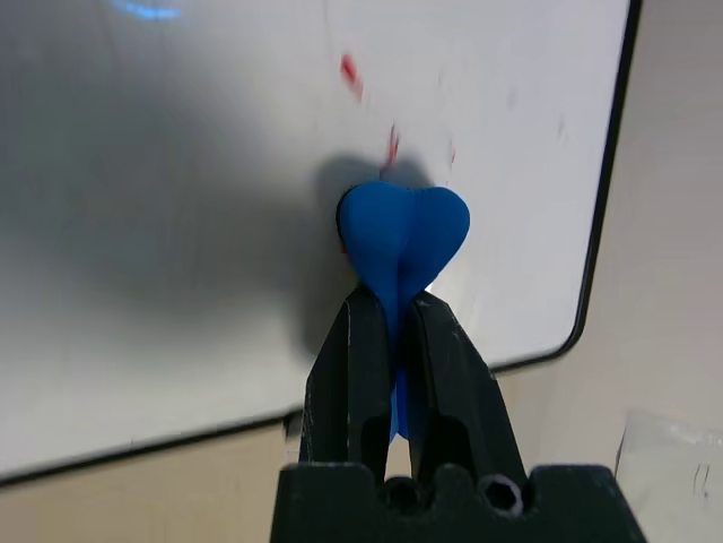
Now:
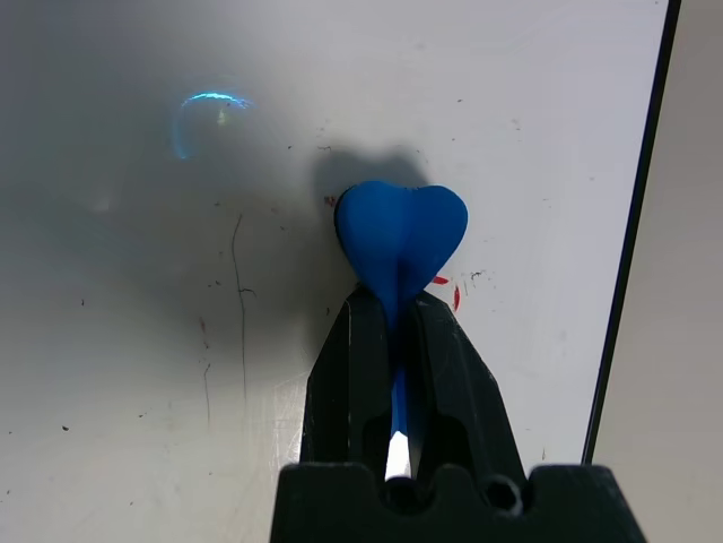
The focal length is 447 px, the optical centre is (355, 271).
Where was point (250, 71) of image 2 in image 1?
out of view
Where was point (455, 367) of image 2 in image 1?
on the gripper
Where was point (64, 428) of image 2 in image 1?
out of view
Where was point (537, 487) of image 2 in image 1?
on the gripper
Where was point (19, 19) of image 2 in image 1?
out of view
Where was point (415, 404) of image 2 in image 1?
on the gripper
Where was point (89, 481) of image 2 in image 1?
out of view
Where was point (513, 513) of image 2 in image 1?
on the gripper
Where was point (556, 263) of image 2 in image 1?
out of view
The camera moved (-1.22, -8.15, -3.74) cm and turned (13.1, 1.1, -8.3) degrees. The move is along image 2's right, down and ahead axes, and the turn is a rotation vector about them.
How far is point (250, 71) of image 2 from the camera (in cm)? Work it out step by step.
In image 1: out of view, so can't triangulate
Depth by eye: about 12.0 cm
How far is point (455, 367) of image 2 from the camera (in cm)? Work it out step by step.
In image 1: it moves with the camera, so can't triangulate
Depth by eye: about 9.1 cm
